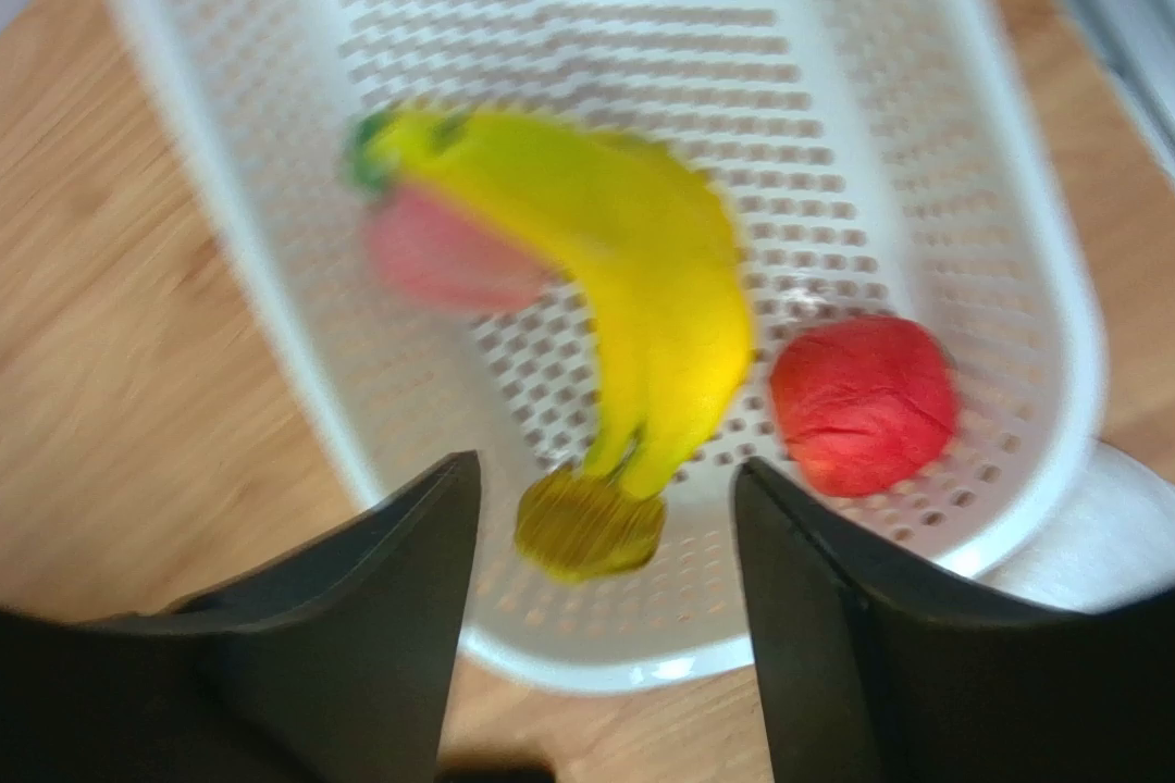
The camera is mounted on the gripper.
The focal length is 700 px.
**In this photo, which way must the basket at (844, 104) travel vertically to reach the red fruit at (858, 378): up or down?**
Down.

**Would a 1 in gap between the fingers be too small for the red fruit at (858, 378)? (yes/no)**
Yes.

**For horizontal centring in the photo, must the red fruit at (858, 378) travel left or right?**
Left.

